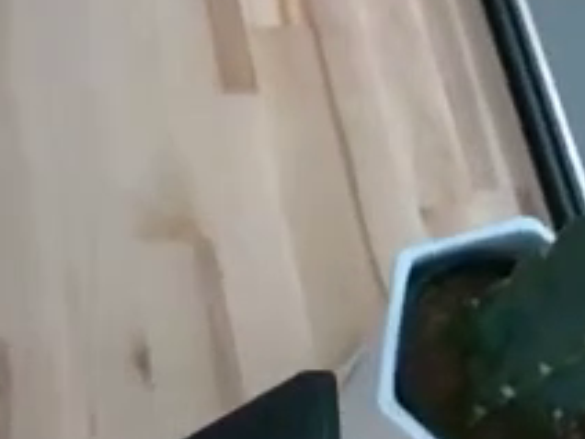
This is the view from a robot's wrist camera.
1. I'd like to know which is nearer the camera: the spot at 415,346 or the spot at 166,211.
the spot at 415,346
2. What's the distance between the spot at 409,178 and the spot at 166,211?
~15.5 cm
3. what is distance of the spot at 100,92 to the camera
~56.6 cm
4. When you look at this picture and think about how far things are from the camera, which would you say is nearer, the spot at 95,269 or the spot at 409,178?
the spot at 95,269
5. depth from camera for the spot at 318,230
~55.8 cm
